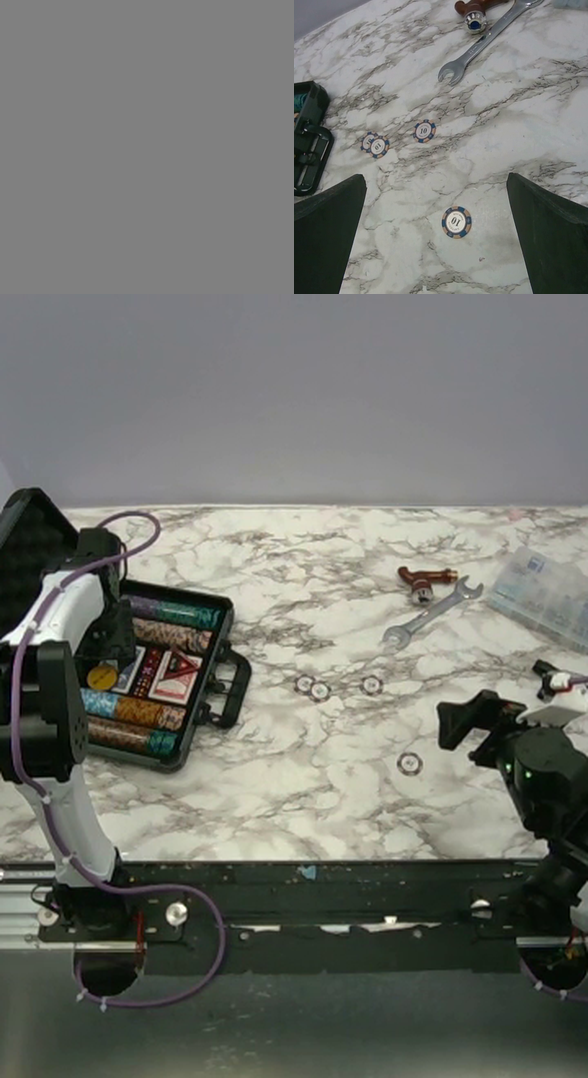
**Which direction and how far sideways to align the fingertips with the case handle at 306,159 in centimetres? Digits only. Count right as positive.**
-25.7

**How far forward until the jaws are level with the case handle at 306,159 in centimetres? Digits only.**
19.7

